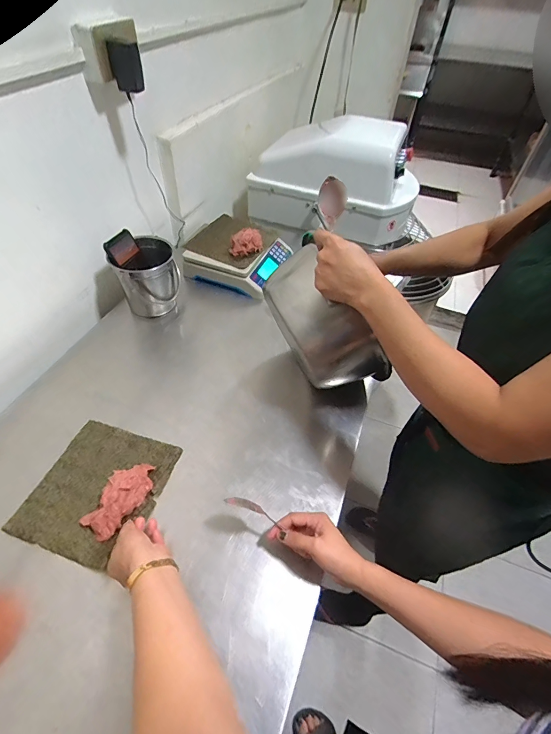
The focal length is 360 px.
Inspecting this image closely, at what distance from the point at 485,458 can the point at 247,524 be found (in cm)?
33.6

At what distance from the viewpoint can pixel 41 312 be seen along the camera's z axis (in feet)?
2.367

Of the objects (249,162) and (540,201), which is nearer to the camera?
(540,201)

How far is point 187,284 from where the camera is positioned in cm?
93.2

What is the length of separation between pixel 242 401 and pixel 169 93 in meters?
0.827

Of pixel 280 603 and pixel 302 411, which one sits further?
pixel 302 411

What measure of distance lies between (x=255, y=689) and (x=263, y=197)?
119.5 centimetres

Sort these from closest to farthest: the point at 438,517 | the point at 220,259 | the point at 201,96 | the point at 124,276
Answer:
the point at 438,517 → the point at 124,276 → the point at 220,259 → the point at 201,96

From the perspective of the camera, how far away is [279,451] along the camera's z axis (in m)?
0.619

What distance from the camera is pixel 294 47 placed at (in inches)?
56.57

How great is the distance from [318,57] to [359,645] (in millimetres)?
2092

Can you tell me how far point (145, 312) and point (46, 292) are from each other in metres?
0.191

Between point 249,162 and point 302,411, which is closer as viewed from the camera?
point 302,411

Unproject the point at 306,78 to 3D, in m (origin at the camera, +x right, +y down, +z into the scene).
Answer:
(0.123, -1.154, 1.447)

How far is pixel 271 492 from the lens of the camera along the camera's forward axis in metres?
0.575

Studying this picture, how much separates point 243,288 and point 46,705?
0.767 m

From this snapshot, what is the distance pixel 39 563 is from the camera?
49.2cm

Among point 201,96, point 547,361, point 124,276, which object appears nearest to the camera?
point 547,361

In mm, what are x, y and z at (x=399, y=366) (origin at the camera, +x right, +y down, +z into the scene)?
(151, 0, 438)

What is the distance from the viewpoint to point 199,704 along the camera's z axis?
0.835 ft

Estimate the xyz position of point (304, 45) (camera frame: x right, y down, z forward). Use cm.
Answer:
(11.7, -127.7, 143.7)

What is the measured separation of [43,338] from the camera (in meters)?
0.725

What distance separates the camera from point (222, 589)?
0.486 meters
